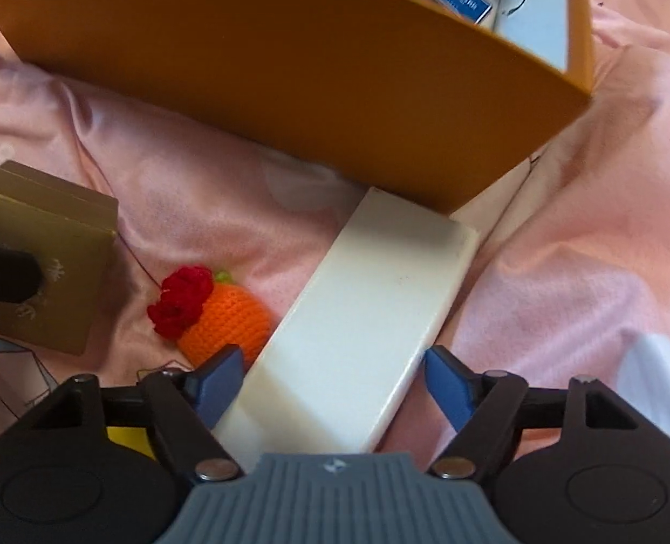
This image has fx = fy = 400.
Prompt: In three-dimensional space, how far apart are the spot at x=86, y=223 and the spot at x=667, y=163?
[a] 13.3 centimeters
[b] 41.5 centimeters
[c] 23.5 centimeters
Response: [c] 23.5 centimeters

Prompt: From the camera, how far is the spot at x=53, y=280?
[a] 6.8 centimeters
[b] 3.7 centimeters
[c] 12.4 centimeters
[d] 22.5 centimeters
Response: [c] 12.4 centimeters

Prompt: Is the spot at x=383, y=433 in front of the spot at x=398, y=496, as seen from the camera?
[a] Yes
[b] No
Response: [b] No

